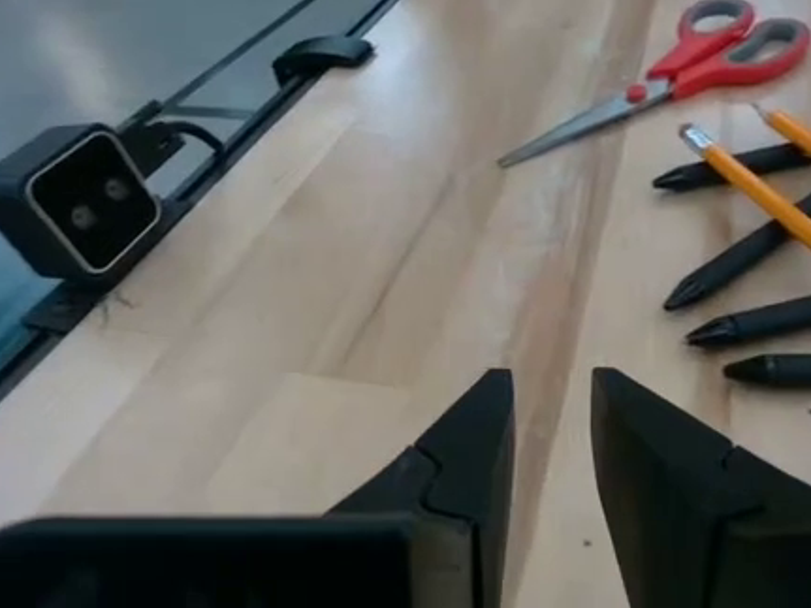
Query: Seen from the wrist camera, if the arm fetches the red-handled scissors seen at 715,59 and brings it back to the gripper's starting point, is the trip back a move to the left?
Result: Yes.
Query: Suppose the image is mirrored so that its left and right trade places. Is the red-handled scissors seen at 715,59 then on the left or right side?
Result: Left.
